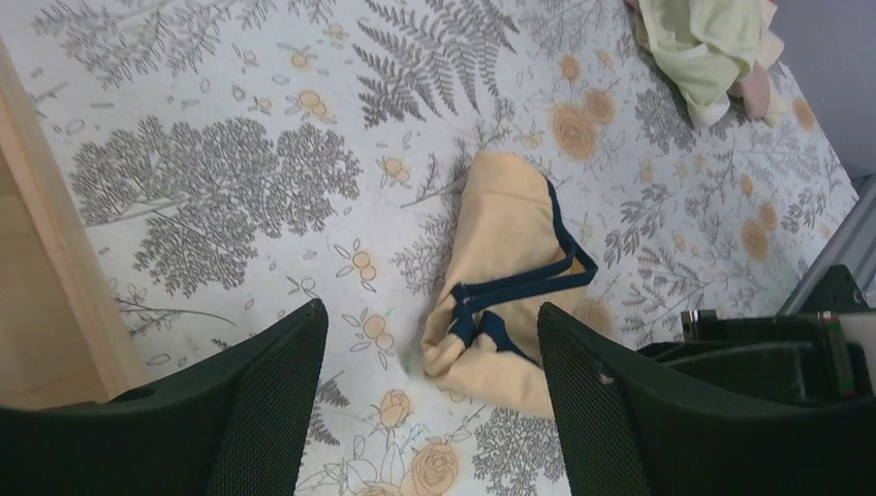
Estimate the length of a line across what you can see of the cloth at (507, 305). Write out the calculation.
Actual span ≈ 13.5 cm
Opposite edges: (480, 397), (545, 177)
Span in pixels = √((545 - 480)² + (397 - 177)²) = 229 px
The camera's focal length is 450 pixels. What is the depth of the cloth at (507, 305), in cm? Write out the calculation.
Depth = focal length · actual span / span in pixels = 450 · 13.5 / 229 = 26.5 cm
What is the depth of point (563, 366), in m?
0.121
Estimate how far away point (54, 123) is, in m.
0.195
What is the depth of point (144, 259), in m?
0.198
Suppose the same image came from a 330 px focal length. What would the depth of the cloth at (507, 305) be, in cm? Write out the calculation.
Depth = focal length · actual span / span in pixels = 330 · 13.5 / 229 = 19.5 cm
